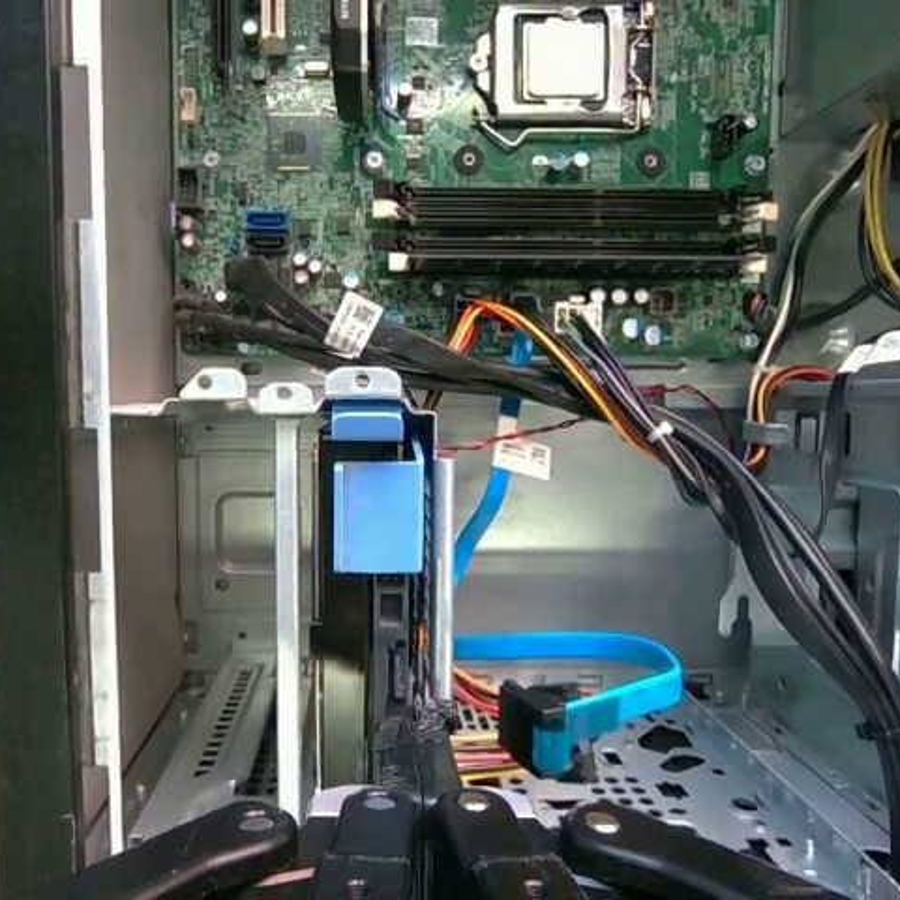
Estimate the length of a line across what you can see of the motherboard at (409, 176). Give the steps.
Physical size ≈ 24.0 cm
Edge pixels: (177, 174), (766, 180)
Size in pixels = sqrt((766 - 177)^2 + (180 - 174)^2) = 589 px
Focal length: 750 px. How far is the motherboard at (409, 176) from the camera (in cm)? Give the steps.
Depth = focal length * physical size / size in pixels = 750 * 24.0 / 589 = 30.6 cm
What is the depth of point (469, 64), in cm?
29.8
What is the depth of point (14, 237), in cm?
15.1
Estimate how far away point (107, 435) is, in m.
0.162
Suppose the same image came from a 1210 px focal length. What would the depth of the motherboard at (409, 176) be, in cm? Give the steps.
Depth = focal length * physical size / size in pixels = 1210 * 24.0 / 589 = 49.3 cm
